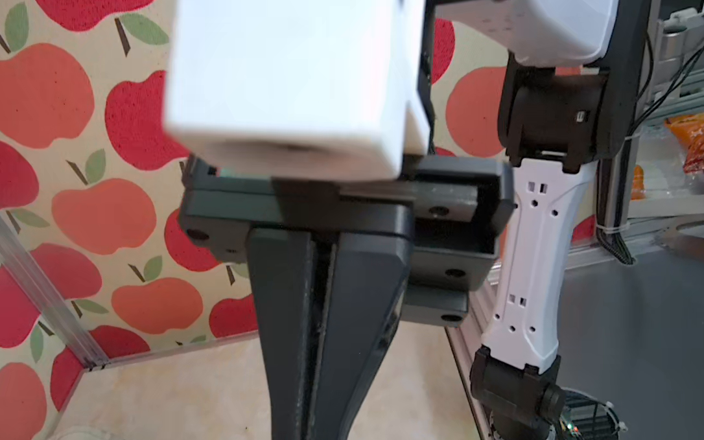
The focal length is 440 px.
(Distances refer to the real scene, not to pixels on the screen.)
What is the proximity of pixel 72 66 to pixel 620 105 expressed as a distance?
0.667 meters

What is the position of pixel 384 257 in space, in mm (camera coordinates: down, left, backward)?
(10, -8, -120)

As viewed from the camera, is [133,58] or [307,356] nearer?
[307,356]

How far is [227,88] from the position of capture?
55mm

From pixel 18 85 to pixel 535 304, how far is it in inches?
29.07

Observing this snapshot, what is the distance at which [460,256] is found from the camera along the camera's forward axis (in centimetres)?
14.4

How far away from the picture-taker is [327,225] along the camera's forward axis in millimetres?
124

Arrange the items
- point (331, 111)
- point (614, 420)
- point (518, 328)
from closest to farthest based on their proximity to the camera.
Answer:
point (331, 111) → point (518, 328) → point (614, 420)

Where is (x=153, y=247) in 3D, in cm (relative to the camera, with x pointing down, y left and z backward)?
(4.8, 36.3, -75.5)

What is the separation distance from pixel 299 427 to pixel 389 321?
3.6cm

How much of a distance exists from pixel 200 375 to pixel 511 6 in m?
0.699

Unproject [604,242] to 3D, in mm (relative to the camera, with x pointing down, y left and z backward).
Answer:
(39, -416, -787)

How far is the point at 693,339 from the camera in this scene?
24.62 inches

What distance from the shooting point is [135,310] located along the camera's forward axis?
82.5 cm

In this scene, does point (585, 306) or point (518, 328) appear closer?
point (518, 328)

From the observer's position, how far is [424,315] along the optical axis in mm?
167

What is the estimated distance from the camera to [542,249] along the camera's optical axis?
0.442m

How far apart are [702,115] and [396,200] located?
911 millimetres

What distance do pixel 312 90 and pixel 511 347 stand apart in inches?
18.16

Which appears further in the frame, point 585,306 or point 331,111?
point 585,306

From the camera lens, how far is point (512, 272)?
455 mm

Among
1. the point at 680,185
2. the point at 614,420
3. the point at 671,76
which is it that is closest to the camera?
the point at 614,420

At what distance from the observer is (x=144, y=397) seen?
72.0cm
